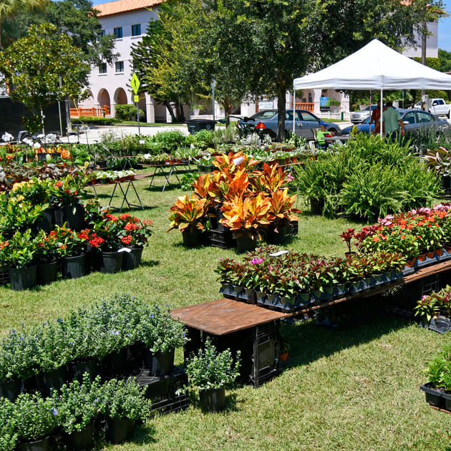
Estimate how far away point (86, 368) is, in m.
3.631
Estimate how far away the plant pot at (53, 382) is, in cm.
354.5
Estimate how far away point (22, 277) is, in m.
6.273
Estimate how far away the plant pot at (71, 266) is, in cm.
673.0
